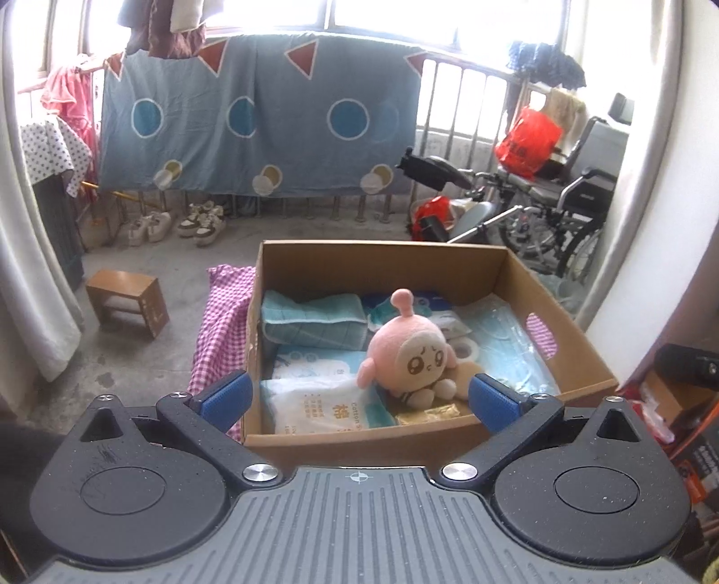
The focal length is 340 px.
<question>How far does the camera sit from the open cardboard box located at column 386, row 260?</question>
<answer>44.3 centimeters.</answer>
<question>Do you have the pink plush toy in sight? (yes/no)</question>
<answer>Yes.</answer>
<question>Find a wheelchair. Give the pixel, then the depth in centimetres.</question>
<answer>column 557, row 197, 107.5 centimeters</answer>
